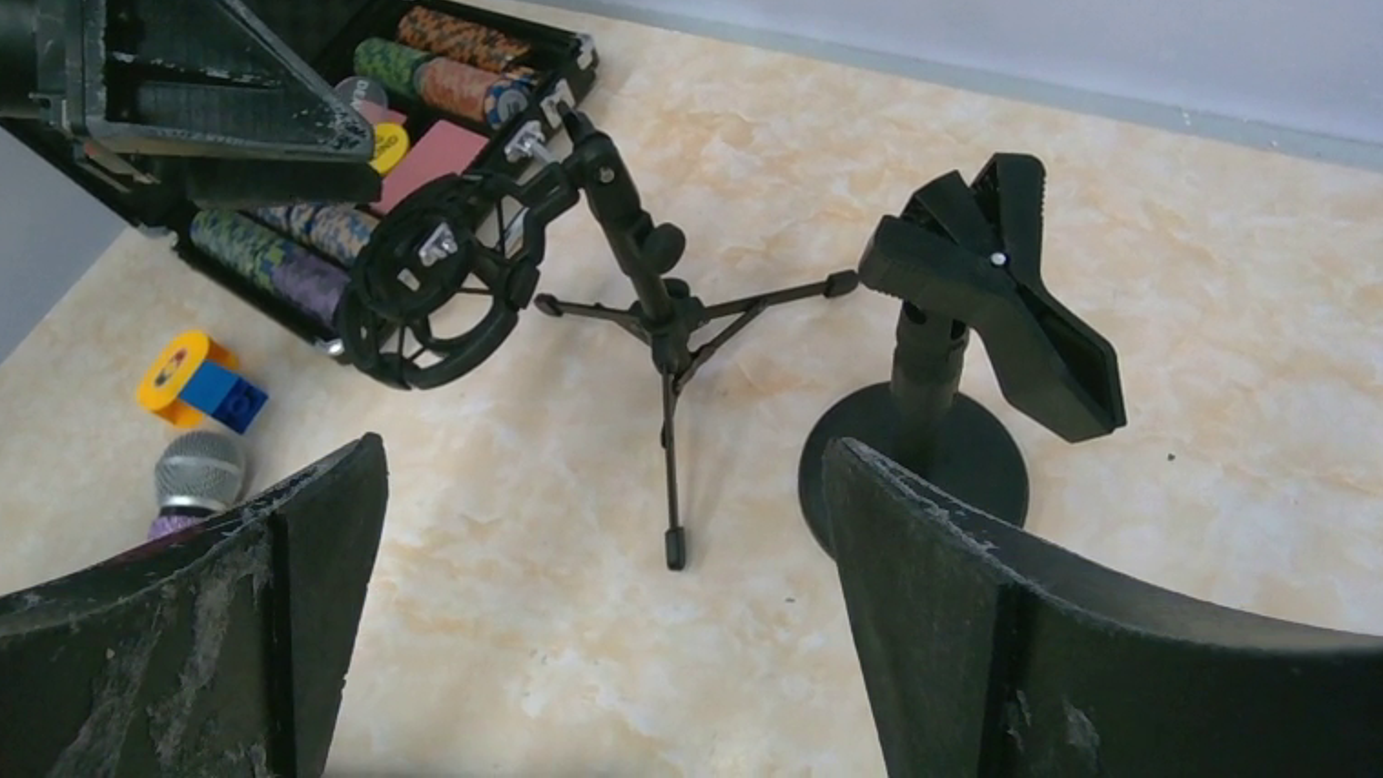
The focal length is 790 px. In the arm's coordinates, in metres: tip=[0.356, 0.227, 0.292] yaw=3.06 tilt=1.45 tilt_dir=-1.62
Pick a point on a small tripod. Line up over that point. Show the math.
Small tripod: pixel (665, 314)
Going straight down, the gripper lands at: (757, 698)
Error right in the picture ≈ -0.021 m
Error up in the picture ≈ 0.164 m
Picture right, in the arm's axes = (cos(yaw), sin(yaw)) = (cos(3.06), sin(3.06)) = (-0.997, 0.082)
Picture up, in the arm's axes = (-sin(yaw), cos(yaw)) = (-0.082, -0.997)
Move = error right × picture right + error up × picture up = -0.021 × (-0.997, 0.082) + 0.164 × (-0.082, -0.997) = (0.007, -0.165) m
New position = tip + move = (0.356, 0.227) + (0.007, -0.165) = (0.363, 0.062) m
Length of the move = √(0.007² + (-0.165)²) = 0.165 m
Lined up to begin with (within 0.02 m)? 0.165 ≥ 0.02, so no
